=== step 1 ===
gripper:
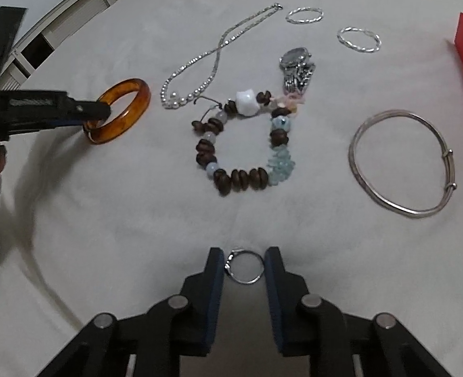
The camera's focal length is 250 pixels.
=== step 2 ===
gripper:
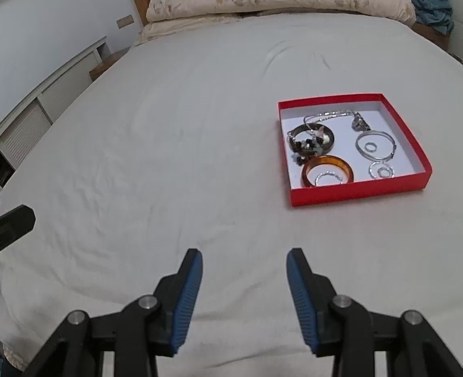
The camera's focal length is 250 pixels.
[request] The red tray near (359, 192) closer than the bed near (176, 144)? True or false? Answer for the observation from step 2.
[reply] true
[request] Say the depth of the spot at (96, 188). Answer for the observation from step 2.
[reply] 454 millimeters
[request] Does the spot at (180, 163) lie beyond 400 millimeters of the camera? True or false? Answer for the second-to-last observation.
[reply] false
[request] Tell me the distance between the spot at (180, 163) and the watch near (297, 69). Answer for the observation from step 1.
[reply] 108 millimeters
